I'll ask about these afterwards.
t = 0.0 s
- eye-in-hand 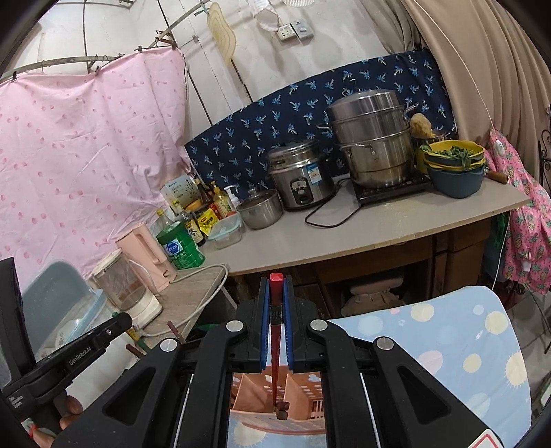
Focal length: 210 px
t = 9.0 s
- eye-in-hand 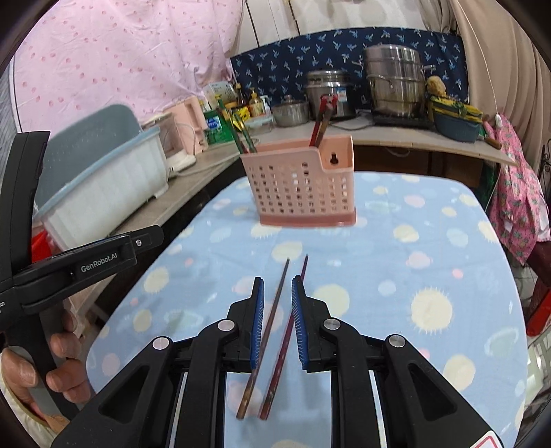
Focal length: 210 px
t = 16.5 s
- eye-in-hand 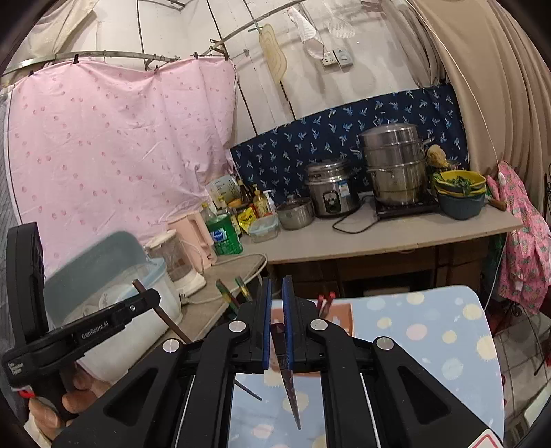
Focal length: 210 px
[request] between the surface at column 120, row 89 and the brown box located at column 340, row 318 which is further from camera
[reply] surface at column 120, row 89
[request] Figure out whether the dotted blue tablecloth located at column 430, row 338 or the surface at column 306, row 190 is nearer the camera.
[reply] dotted blue tablecloth located at column 430, row 338
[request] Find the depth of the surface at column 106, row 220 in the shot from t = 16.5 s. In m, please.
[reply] 0.595
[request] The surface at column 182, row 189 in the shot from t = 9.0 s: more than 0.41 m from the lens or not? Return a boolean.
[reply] true
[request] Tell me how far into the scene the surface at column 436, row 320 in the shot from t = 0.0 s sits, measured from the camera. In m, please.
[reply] 0.278
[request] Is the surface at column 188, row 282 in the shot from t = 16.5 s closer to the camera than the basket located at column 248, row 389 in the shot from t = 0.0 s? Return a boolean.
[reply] false
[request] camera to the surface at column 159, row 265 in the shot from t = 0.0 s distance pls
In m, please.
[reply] 0.669
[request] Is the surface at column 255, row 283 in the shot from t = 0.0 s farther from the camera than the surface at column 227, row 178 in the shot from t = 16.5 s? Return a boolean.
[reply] false
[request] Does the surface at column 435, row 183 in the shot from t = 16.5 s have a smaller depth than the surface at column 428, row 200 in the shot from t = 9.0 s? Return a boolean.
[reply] false
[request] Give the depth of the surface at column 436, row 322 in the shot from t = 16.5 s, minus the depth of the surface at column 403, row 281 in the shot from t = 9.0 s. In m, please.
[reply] 0.091
